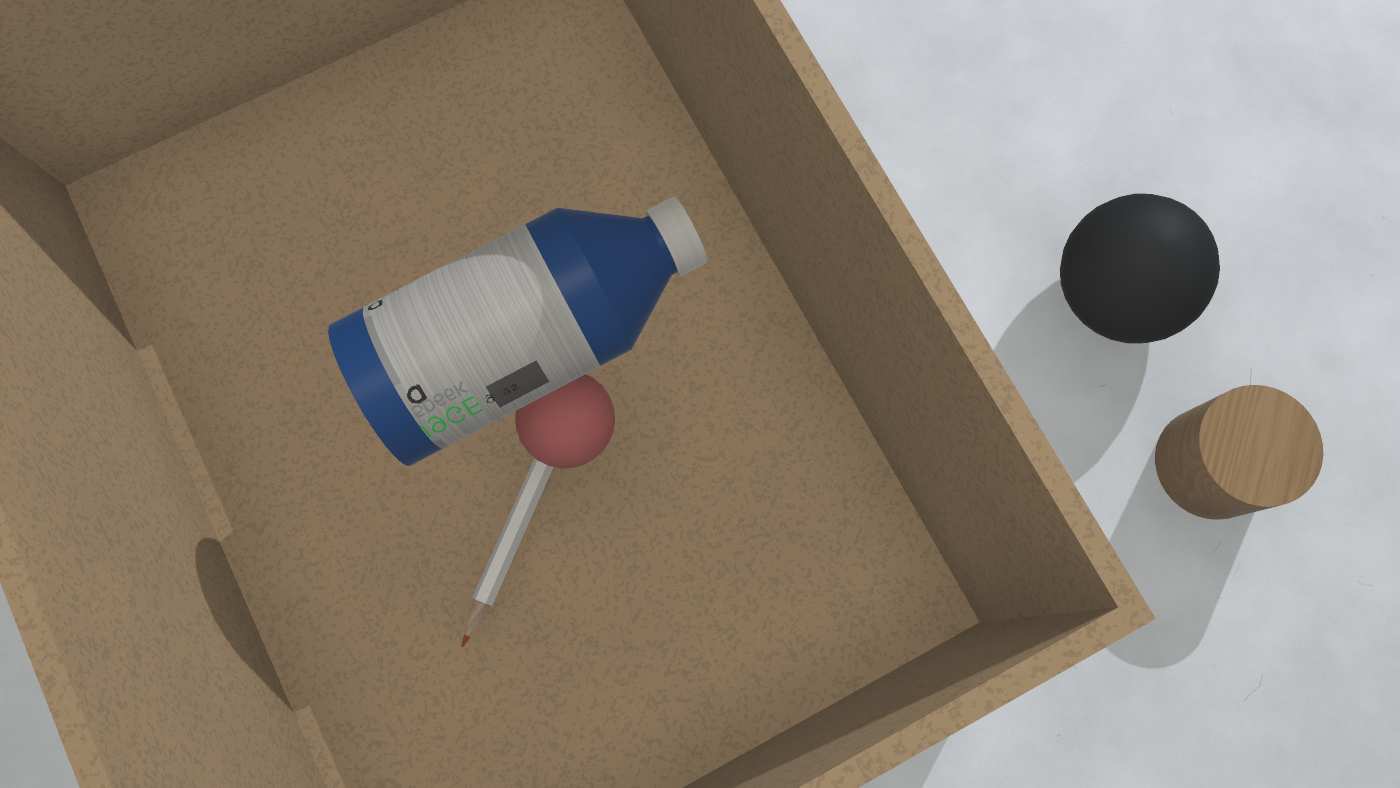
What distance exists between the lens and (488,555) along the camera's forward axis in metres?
0.51

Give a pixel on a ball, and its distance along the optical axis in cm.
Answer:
[568,424], 46.7 cm

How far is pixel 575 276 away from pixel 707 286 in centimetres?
11.9

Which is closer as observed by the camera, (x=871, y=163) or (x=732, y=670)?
(x=871, y=163)

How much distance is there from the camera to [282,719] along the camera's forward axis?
47.3cm

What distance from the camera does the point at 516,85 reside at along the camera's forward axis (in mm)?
556

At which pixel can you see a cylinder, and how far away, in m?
(1239, 453), 0.472 m

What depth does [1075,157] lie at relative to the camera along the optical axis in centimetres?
55.3

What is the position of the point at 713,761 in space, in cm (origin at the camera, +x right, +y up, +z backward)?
(0.6, -15.8, -48.5)

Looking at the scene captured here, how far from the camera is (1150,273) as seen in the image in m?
0.47

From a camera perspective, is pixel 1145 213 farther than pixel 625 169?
No

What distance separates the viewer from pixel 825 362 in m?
0.53

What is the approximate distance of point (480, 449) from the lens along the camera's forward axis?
515 millimetres

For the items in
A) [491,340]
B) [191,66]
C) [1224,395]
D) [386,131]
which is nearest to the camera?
[491,340]

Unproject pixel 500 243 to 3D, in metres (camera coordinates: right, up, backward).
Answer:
(-0.078, 0.059, -0.439)

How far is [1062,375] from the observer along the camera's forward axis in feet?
1.73

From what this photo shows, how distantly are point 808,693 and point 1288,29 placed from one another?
40.9 cm

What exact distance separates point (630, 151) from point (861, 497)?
200mm

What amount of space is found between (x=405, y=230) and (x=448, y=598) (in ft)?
0.58
